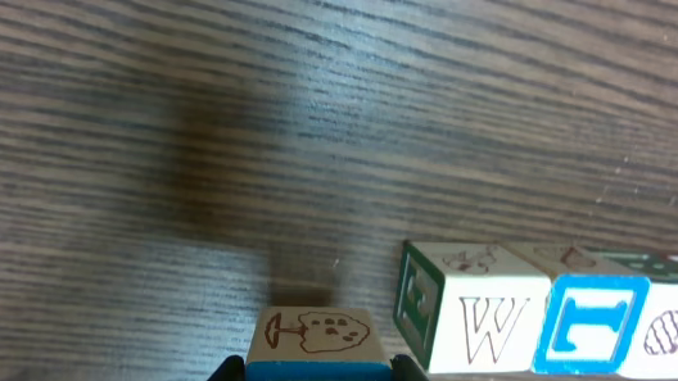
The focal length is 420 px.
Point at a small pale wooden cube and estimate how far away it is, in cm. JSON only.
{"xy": [471, 293], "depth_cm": 10.7}
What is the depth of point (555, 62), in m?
0.122
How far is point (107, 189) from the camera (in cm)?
11.6
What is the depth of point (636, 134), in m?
0.133
